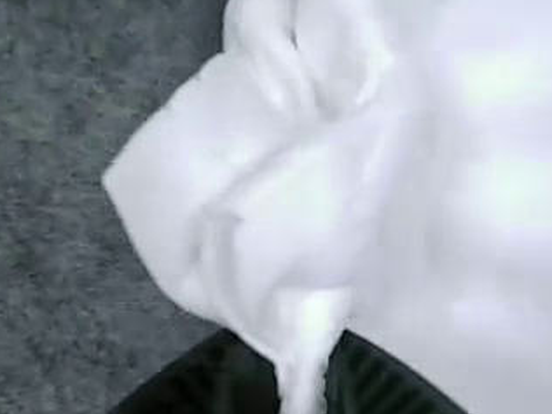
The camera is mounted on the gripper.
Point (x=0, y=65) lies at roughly 6.1 in from the camera.
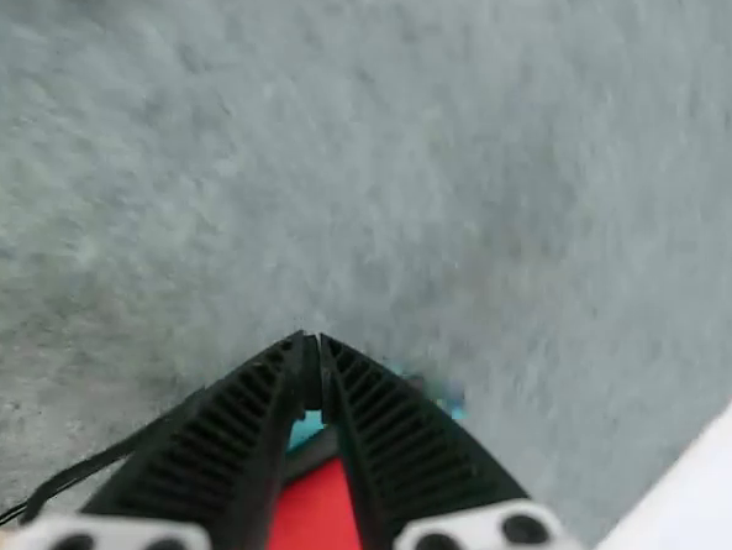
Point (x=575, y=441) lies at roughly 14.0 in from the camera.
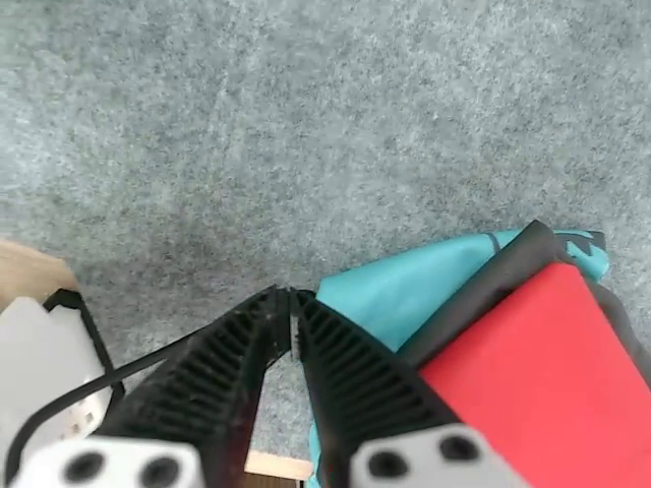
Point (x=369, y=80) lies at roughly 7.3 in from the camera.
